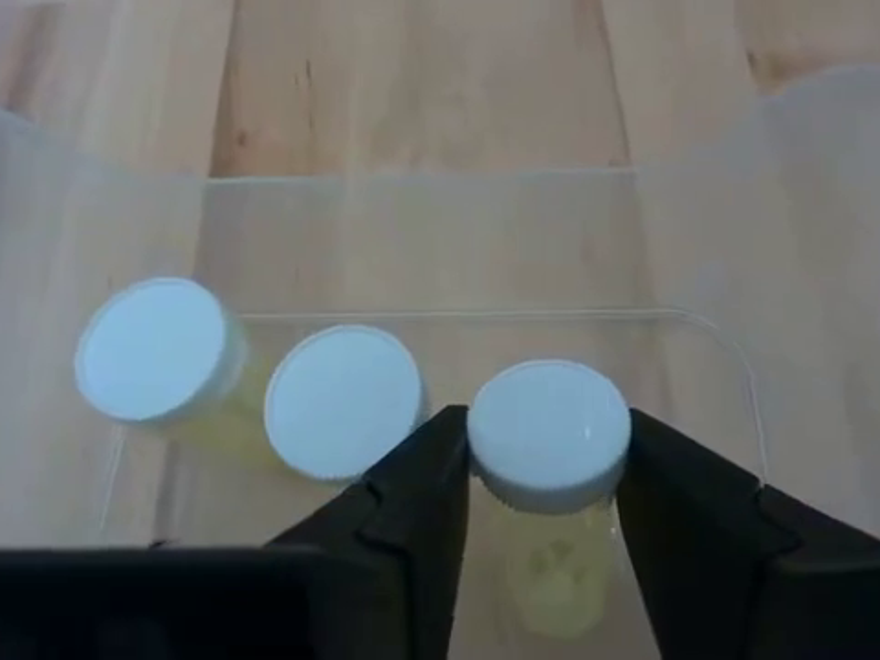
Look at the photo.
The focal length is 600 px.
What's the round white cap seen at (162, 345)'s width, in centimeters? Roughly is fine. 3 centimeters
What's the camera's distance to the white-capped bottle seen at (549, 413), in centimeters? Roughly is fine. 10 centimeters
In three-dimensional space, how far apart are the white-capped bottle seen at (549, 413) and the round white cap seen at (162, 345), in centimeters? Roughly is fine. 7 centimeters
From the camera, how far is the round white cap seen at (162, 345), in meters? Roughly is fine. 0.10 meters
